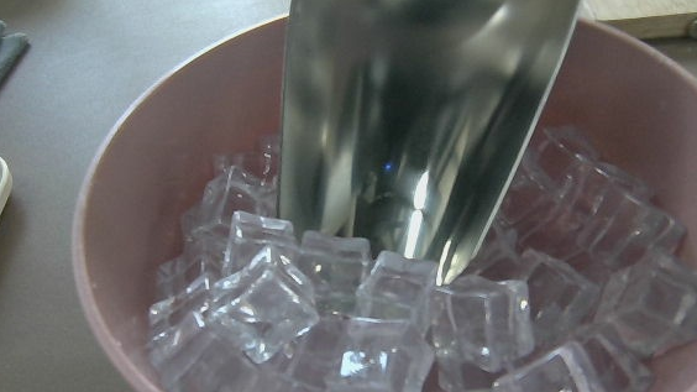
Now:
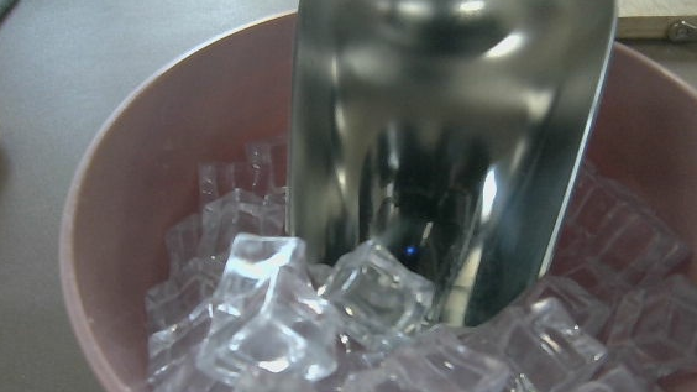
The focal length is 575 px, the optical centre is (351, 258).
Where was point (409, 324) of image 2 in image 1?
moved
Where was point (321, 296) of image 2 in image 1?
moved
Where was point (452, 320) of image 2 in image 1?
moved
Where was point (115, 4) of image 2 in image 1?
[123, 43]
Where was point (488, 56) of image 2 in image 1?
moved
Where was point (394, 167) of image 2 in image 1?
moved
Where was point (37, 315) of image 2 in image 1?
[56, 371]
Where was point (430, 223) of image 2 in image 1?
moved
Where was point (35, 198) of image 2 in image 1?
[50, 249]
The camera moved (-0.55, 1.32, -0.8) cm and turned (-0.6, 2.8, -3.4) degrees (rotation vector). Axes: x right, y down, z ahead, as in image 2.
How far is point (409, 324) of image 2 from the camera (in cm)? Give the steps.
Same point in image 1: it moved, so can't triangulate
Depth ≈ 15.6 cm
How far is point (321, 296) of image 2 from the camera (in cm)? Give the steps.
Same point in image 1: it moved, so can't triangulate
Depth ≈ 15.8 cm
